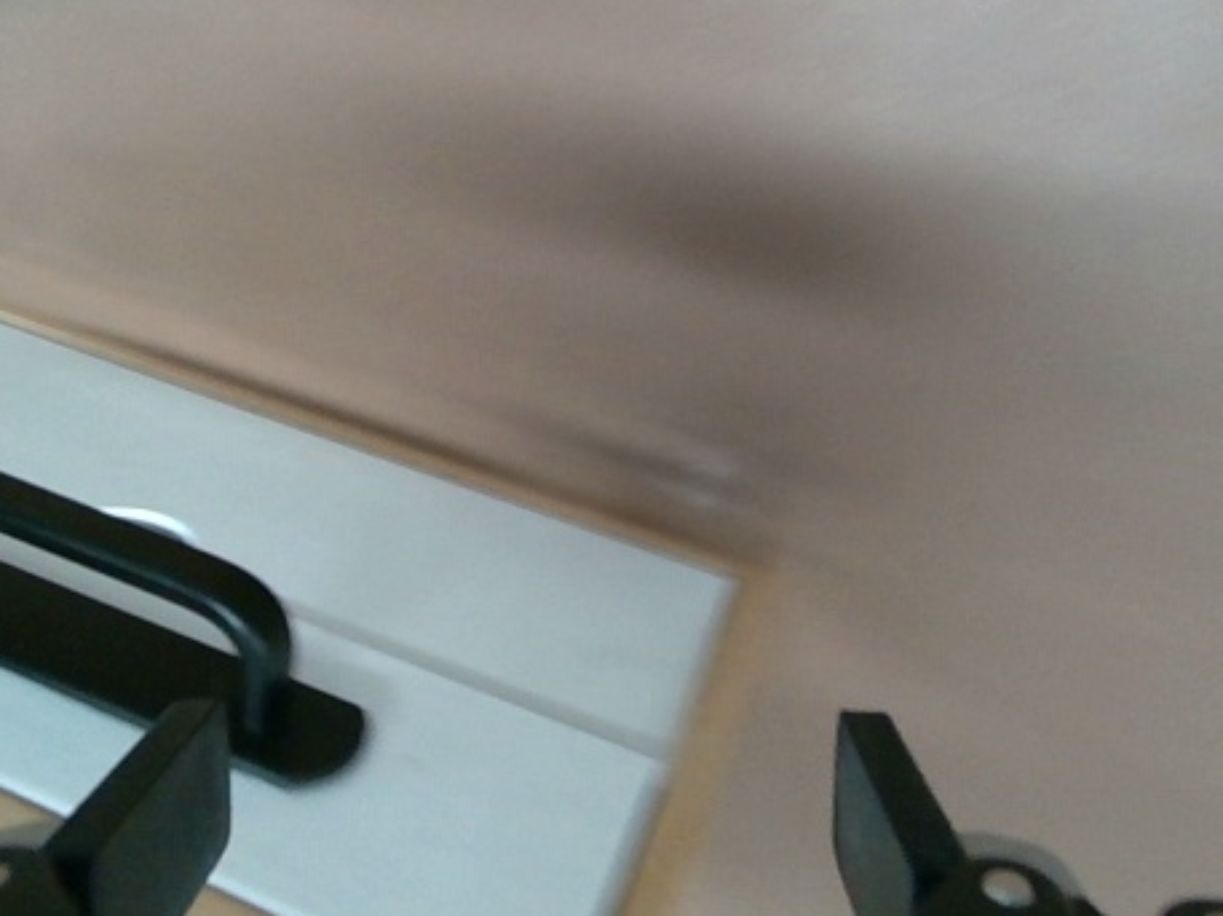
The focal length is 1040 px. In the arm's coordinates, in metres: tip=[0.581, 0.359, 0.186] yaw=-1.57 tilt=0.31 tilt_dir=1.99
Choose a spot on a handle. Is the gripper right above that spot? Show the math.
Handle: pixel (177, 574)
Spot straight below the gripper: (733, 401)
Offset right in the image ≈ -0.096 m
Offset up in the image ≈ -0.003 m
Image right, in the arm's axes = (cos(yaw), sin(yaw)) = (cos(-1.57), sin(-1.57)) = (0.001, -1.000)
Image up, in the arm's axes = (-sin(yaw), cos(yaw)) = (1.000, 0.001)
Move = offset right × image right + offset up × image up = -0.096 × (0.001, -1.000) + (-0.003) × (1.000, 0.001) = (-0.003, 0.096) m
Target = tip + move = (0.581, 0.359) + (-0.003, 0.096) = (0.578, 0.455) m
Distance to move = √((-0.003)² + 0.096²) = 0.096 m
Lined up (within 0.02 m)? 0.096 ≥ 0.02, so no
